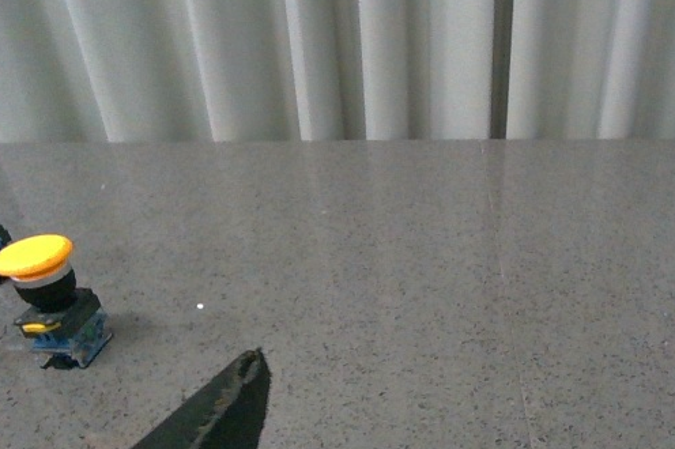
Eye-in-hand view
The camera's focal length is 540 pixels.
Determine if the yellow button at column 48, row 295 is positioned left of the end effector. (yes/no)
yes
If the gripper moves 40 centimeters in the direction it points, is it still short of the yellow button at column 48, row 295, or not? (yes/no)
no
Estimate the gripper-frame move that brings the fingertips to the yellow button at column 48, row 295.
left by 21.9 centimeters, down by 11.1 centimeters, forward by 17.4 centimeters
